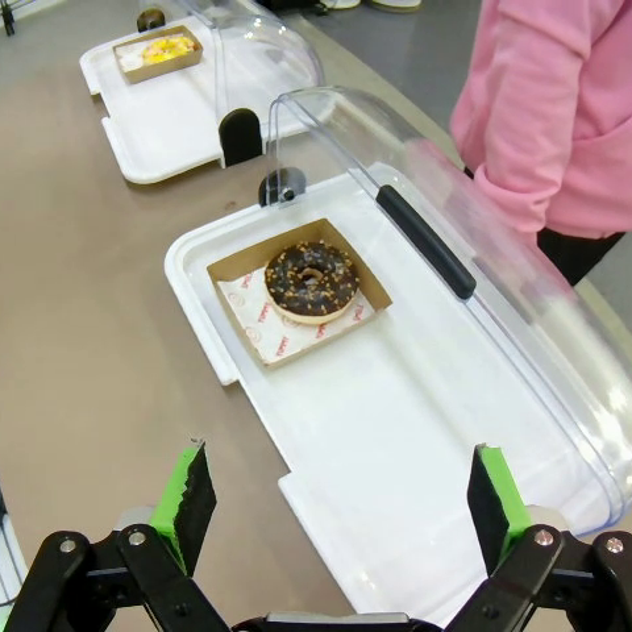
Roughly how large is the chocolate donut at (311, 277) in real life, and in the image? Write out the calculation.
True span ≈ 8.9 cm
Opposite edges: (273, 300), (352, 264)
Span in pixels = √((352 − 273)² + (300 − 264)²) = 87 px
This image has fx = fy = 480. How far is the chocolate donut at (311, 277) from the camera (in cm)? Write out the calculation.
Depth = focal length × true span / span in pixels = 480 × 8.9 / 87 = 49.1 cm
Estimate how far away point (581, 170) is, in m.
0.462
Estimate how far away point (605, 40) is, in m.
0.346
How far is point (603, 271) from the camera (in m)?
1.746
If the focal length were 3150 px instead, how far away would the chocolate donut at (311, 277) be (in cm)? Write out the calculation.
Depth = focal length × true span / span in pixels = 3150 × 8.9 / 87 = 322.2 cm
